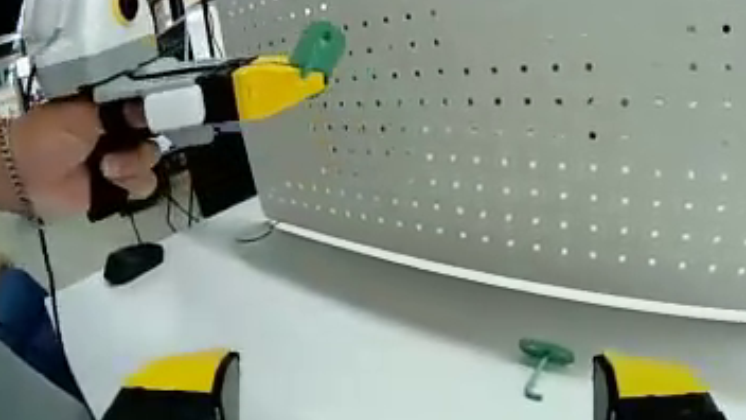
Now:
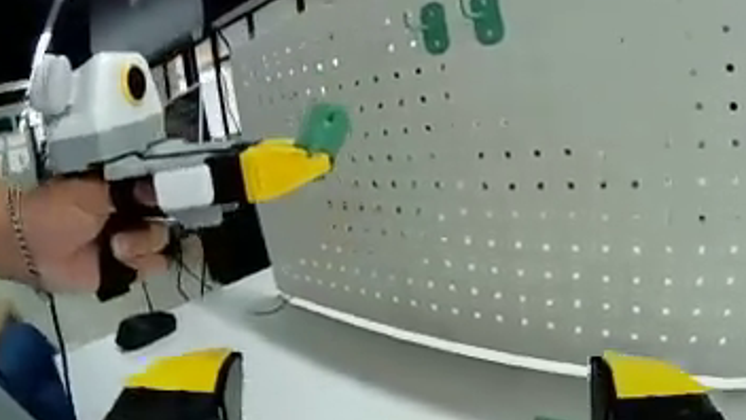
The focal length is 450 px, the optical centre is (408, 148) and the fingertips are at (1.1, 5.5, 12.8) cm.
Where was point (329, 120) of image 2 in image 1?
[325, 38]
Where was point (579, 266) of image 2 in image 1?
[566, 185]
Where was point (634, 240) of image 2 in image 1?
[623, 160]
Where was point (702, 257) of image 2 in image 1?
[691, 182]
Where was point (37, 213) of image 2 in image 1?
[26, 139]
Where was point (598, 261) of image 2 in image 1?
[586, 180]
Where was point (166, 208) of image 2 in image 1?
[156, 129]
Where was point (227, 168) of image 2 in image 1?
[219, 88]
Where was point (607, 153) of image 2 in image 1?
[595, 69]
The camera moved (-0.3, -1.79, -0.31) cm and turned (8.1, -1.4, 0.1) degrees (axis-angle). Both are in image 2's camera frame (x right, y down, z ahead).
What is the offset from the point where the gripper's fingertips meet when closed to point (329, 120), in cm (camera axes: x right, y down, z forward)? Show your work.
Match in image 1: (325, 38)
Lens distortion: too large to triangulate
Depth by eye ≈ 25.0 cm
Right of the camera = (x - centre x) · depth / focal length = (329 - 408) · 25.0 / 450 = -4.4 cm
Down from the camera = (y - centre y) · depth / focal length = (120 - 148) · 25.0 / 450 = -1.6 cm
From the fingertips = (right, down, depth) - fingertips = (-4.4, -1.6, 25.0) - (1.1, 5.5, 12.8) = (-5.5, -7.1, 12.2) cm
Would closing now pinch that exact spot? no
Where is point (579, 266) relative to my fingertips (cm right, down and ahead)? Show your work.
Match in image 1: (566, 185)
Lens distortion: too large to triangulate
Depth by eye ≈ 33.9 cm
Right of the camera ≈ 14.0 cm
Down from the camera ≈ 9.6 cm
From the fingertips = (right, down, depth) - fingertips = (14.0, 9.6, 33.9) - (1.1, 5.5, 12.8) = (12.9, 4.1, 21.1) cm
Would closing now pinch that exact spot? no
